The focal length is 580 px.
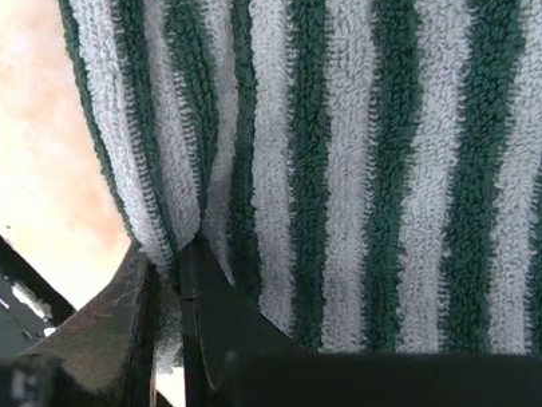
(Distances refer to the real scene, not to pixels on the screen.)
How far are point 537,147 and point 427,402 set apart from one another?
104 mm

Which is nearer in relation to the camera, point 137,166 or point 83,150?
point 137,166

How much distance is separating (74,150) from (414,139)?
8.9cm

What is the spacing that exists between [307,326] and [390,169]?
1.75 inches

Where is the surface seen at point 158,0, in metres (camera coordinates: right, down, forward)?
(-0.022, -0.040, 0.109)

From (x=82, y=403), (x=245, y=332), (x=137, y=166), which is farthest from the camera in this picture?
(x=137, y=166)

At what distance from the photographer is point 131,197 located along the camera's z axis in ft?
0.376

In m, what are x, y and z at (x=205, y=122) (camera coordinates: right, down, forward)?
(-0.014, -0.017, 0.120)

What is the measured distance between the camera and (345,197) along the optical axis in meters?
0.134

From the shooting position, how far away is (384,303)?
0.144 metres

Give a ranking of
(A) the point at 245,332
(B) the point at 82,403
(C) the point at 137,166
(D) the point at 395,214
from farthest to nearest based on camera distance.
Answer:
(D) the point at 395,214 → (C) the point at 137,166 → (A) the point at 245,332 → (B) the point at 82,403

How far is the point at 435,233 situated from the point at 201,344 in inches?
2.83

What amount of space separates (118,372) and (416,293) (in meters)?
0.091

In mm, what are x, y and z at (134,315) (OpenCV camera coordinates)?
(-22, 18, 92)

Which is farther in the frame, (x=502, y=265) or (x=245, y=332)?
(x=502, y=265)

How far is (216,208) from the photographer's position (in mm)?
135

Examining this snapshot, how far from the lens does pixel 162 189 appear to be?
0.386 ft

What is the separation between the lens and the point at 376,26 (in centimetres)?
11.8

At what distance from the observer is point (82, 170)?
15.7 centimetres

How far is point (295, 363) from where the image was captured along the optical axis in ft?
0.114

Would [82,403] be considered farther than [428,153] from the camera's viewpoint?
No

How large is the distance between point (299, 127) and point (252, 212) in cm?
2.3

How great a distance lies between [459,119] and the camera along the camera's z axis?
0.409 ft
